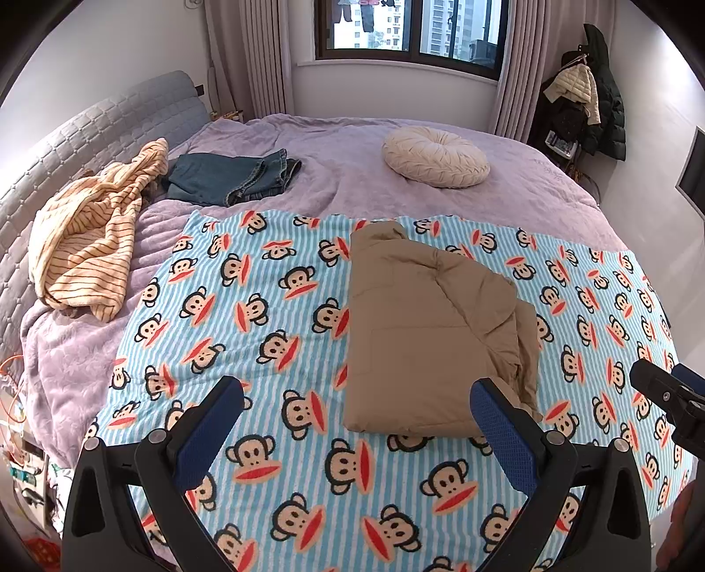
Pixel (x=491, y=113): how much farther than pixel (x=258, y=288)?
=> 887 mm
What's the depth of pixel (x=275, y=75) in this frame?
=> 1368 mm
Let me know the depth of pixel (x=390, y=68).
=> 1351 mm
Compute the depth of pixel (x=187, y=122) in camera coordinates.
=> 1034 mm
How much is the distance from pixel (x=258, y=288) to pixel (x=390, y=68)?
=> 1814 mm
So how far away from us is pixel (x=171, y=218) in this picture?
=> 735 mm
